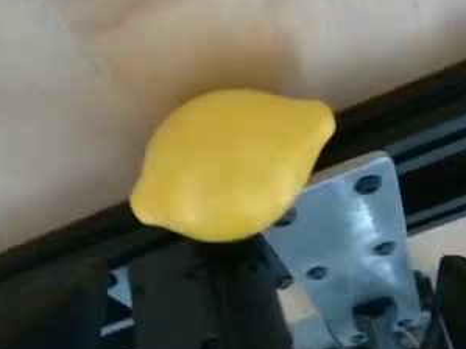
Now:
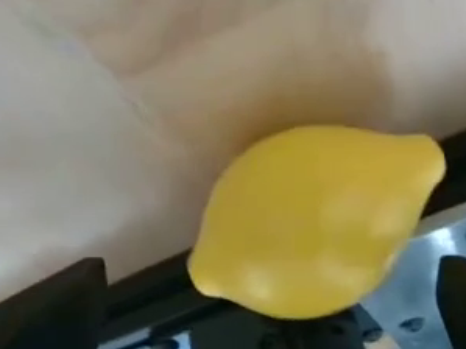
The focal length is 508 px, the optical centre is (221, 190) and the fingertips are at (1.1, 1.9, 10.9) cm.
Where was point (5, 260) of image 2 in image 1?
out of view
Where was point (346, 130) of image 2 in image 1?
[262, 90]
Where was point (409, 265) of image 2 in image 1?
[311, 215]
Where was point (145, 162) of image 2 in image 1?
[99, 116]
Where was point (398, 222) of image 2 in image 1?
[295, 166]
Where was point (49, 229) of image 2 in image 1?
[7, 176]
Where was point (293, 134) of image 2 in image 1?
[221, 92]
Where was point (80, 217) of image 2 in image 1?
[35, 166]
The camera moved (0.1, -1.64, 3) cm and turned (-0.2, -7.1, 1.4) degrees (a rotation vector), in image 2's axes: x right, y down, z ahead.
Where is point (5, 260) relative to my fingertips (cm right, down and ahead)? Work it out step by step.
Same point in image 1: out of view, so can't triangulate
Depth ≈ 16.5 cm
Right of the camera = (x − centre x) × depth / focal length = (5 − 221) × 16.5 / 508 = -7.0 cm
Down from the camera = (y − centre y) × depth / focal length = (260 − 190) × 16.5 / 508 = 2.3 cm
Offset = (right, down, depth) − fingertips = (-7.0, 2.3, 16.5) − (1.1, 1.9, 10.9) = (-8.1, 0.4, 5.6) cm
Is that point where the fingertips would close? no
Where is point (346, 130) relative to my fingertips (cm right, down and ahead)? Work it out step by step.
Same point in image 1: (262, 90)
Lens distortion: small
With the camera's turn undone = (262, 90) rotated by (0.2, 7.1, -1.4) degrees = (324, 85)
Parallax in y = 85 − 130 = -45 px
Pixels from centre = 85 − 190 = -105 px
Depth = (focal length × move down − pixels from centre × move ahead) / parallax = (508 × (-1.64) − (-105) × 3) / (-45) = (-833.12 − (-315)) / (-45) = -518.12 / (-45) = 11.5 cm
Right of the camera = (x − centre x) × depth / focal length = (346 − 221) × 11.5 / 508 = 2.8 cm
Down from the camera = (y − centre y) × depth / focal length = (130 − 190) × 11.5 / 508 = -1.4 cm
Offset = (right, down, depth) − fingertips = (2.8, -1.4, 11.5) − (1.1, 1.9, 10.9) = (1.7, -3.3, 0.6) cm
Is that point where the fingertips would close? no
